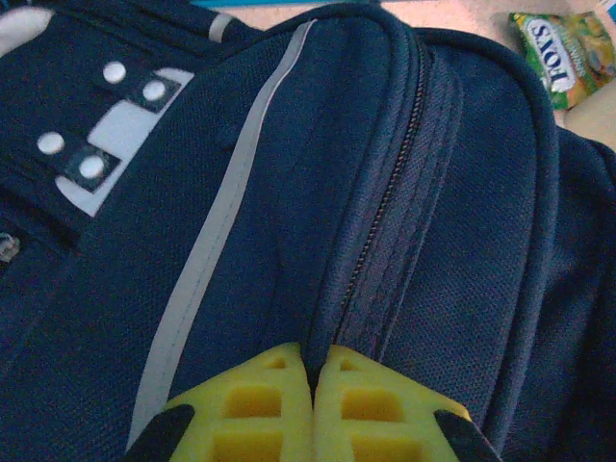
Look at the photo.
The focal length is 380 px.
the spot at pixel [578, 128] z distance from camera ... 43.3 centimetres
distance the spot at pixel [449, 383] to the spot at pixel [266, 309] ... 5.2 centimetres
Distance (the spot at pixel [463, 226], the spot at pixel [474, 372]) ... 3.8 centimetres
the spot at pixel [463, 226] distance from viewpoint ... 10.4 centimetres
how much farther the spot at pixel [192, 310] is than the spot at pixel [449, 383] ... 2.4 centimetres
the spot at pixel [474, 372] camera range ... 9.1 centimetres
